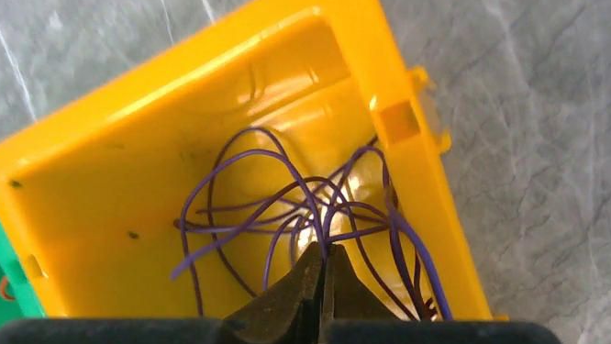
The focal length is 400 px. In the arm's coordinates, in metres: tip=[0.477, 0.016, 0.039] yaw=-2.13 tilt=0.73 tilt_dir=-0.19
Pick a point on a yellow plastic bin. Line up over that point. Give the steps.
Yellow plastic bin: at (110, 194)
Where the gripper would land: (341, 238)
Offset right in the picture ≈ -0.062 m
Offset up in the picture ≈ 0.024 m
Picture right, in the arm's axes = (cos(yaw), sin(yaw)) = (cos(-2.13), sin(-2.13)) = (-0.531, -0.848)
Picture up, in the arm's axes = (-sin(yaw), cos(yaw)) = (0.848, -0.531)
Move = offset right × picture right + offset up × picture up = -0.062 × (-0.531, -0.848) + 0.024 × (0.848, -0.531) = (0.053, 0.040) m
Goal = tip + move = (0.477, 0.016) + (0.053, 0.040) = (0.530, 0.056) m
Length of the move = √(0.053² + 0.040²) = 0.066 m
Lined up to begin with (within 0.02 m)? 0.066 ≥ 0.02, so no
